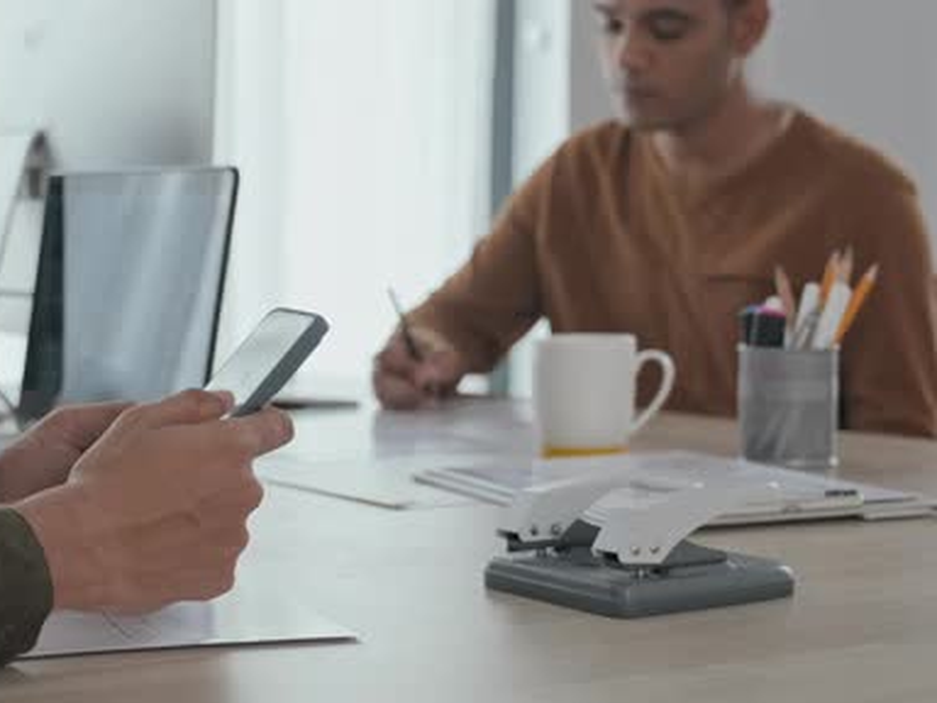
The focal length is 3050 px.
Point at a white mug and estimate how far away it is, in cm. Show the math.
Pixel: (594, 394)
Edge pixels: (538, 435), (655, 350)
Span in pixels = √((655 - 538)² + (435 - 350)²) = 145 px
Actual span ≈ 12.8 cm
Distance = focal length · actual span / span in pixels = 3050 · 12.8 / 145 = 269.2 cm
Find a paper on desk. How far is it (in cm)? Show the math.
Pixel: (189, 626)
Edge pixels: (37, 640), (350, 630)
Span in pixels = √((350 - 37)² + (640 - 630)²) = 313 px
Actual span ≈ 20.2 cm
Distance = focal length · actual span / span in pixels = 3050 · 20.2 / 313 = 196.8 cm
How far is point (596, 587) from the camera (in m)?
2.015
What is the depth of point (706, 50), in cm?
353.1
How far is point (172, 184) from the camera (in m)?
2.755
